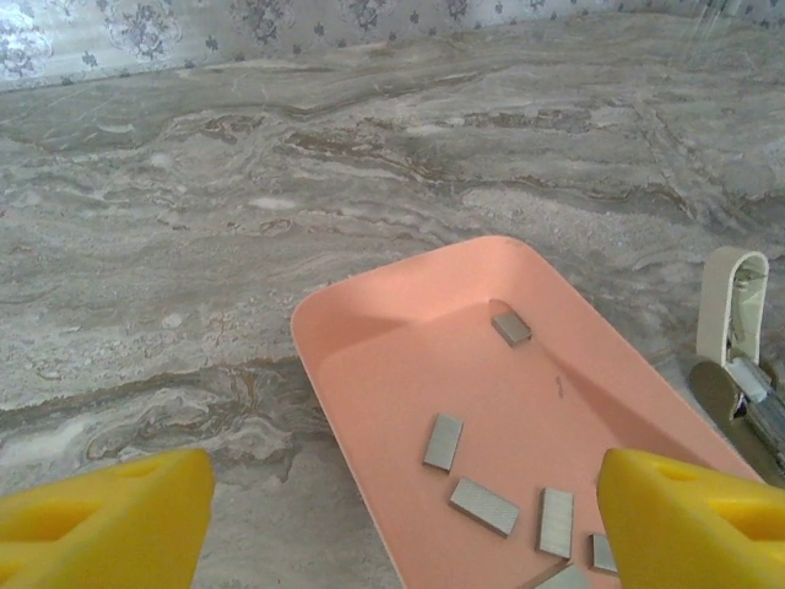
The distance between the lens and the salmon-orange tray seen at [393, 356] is 253 mm.
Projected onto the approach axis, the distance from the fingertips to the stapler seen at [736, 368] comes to 124 mm.
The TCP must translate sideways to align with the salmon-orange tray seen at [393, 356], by 6 mm left.
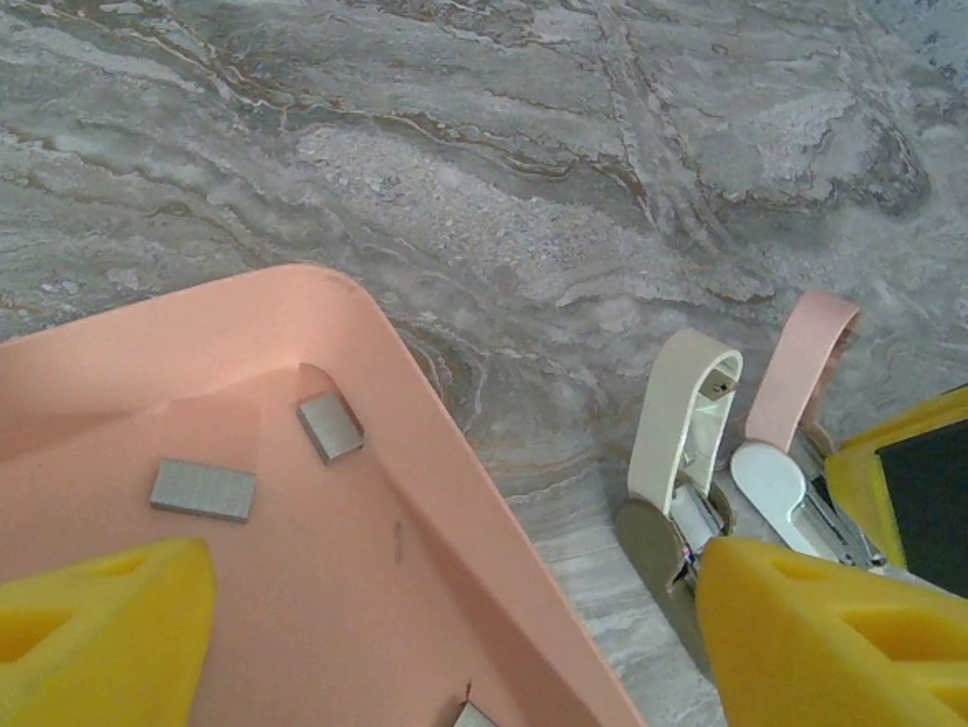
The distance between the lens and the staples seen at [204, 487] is 177 mm.
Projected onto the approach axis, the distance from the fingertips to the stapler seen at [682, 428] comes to 82 mm.
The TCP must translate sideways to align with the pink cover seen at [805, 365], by 112 mm right.
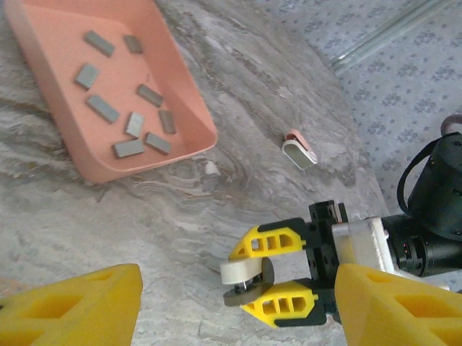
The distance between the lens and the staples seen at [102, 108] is 245 mm.
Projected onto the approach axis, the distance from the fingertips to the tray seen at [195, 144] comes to 213 mm.
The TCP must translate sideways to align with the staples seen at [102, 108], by 119 mm left.
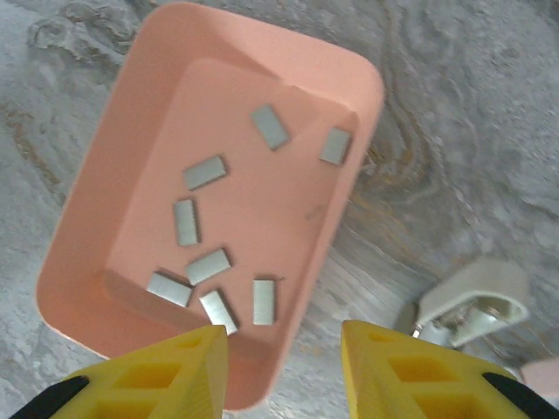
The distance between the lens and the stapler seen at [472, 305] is 135 mm.
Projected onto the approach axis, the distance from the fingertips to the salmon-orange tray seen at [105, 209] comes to 109 mm.
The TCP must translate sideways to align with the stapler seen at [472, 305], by 76 mm right.
